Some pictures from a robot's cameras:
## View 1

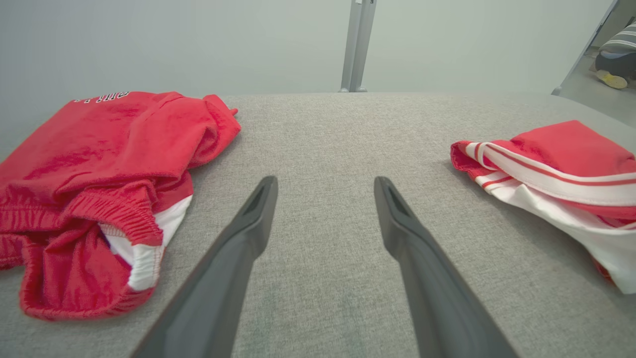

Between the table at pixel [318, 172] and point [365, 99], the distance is 0.180 meters.
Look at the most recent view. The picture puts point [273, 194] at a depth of 0.101 meters.
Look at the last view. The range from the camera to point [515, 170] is 0.196 meters.
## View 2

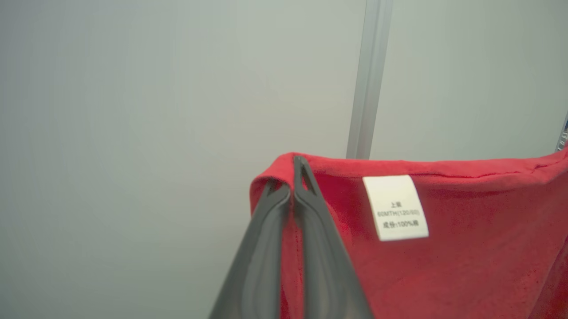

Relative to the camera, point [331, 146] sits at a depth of 0.420 meters.
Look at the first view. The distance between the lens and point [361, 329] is 0.135 meters.
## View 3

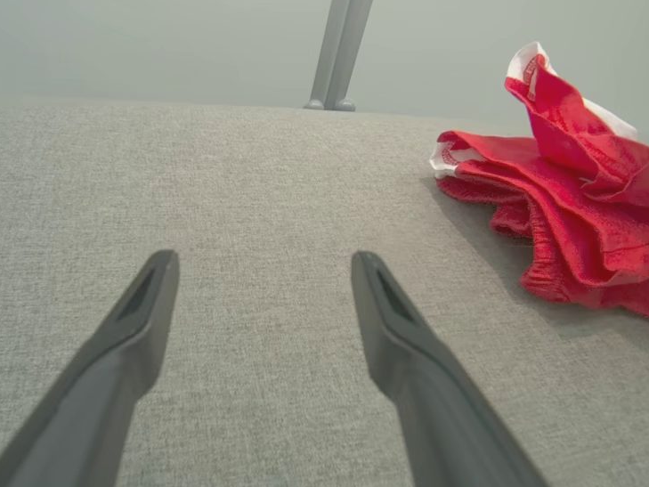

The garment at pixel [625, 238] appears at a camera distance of 0.248 meters.
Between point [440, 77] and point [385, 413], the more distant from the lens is point [440, 77].
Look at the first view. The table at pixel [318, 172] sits 0.223 meters from the camera.
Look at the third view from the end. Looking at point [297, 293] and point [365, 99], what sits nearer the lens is point [297, 293].
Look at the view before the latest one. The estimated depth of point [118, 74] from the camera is 0.293 meters.
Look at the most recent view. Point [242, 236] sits 0.234 meters from the camera.
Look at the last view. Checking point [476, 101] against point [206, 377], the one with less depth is point [206, 377].
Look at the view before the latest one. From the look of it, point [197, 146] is 0.321 meters from the camera.
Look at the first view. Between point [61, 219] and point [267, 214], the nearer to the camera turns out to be point [267, 214].
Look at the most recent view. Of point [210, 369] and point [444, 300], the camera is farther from point [444, 300].
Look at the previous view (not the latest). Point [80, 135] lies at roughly 0.298 meters from the camera.
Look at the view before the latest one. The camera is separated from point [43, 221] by 0.286 meters.
